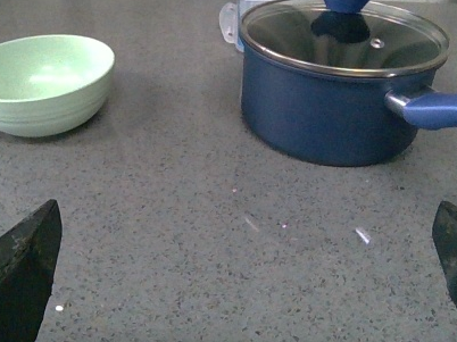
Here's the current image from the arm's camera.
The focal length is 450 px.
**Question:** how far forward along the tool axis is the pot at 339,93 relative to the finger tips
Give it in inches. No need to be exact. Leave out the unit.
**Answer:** 8

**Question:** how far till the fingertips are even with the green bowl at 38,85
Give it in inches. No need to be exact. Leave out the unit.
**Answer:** 13

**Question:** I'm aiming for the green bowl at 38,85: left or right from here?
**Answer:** left

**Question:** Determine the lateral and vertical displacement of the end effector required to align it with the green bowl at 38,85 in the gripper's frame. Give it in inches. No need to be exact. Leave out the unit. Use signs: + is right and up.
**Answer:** -7, -5

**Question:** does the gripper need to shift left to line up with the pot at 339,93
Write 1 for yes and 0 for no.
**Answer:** 0

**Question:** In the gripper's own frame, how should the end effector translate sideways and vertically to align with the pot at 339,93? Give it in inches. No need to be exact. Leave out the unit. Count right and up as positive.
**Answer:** 4, -3

